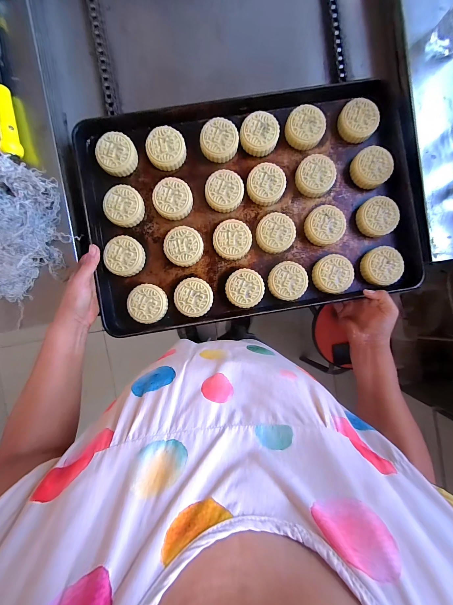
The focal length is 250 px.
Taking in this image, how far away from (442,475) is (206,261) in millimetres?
1204

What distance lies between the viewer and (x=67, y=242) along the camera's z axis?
0.45m

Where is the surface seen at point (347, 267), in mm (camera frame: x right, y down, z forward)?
(223, -65, 462)

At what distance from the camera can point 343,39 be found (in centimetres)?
49.2

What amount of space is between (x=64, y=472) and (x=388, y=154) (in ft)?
2.13

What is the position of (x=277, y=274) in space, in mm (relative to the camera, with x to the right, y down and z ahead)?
(95, -52, 463)

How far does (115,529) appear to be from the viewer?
15.7 cm

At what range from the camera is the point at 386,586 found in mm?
144

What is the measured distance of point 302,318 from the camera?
1384 millimetres

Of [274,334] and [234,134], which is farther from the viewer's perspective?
[274,334]

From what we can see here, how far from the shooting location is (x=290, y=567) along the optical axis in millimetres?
152

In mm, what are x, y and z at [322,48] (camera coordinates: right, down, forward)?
(191, -501, 494)

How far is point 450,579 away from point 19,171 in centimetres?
65.3

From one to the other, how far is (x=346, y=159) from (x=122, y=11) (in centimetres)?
52.6

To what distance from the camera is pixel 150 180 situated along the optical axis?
48.1 cm

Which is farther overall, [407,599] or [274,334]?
[274,334]

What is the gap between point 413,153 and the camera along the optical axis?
46.6 cm

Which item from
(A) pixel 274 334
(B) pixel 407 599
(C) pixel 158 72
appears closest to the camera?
(B) pixel 407 599

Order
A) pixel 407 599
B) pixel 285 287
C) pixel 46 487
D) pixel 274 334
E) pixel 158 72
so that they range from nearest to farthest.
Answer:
pixel 407 599 → pixel 46 487 → pixel 285 287 → pixel 158 72 → pixel 274 334

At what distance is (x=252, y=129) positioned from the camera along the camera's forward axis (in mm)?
460

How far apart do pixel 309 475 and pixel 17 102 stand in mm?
704

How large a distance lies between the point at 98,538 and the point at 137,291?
350mm
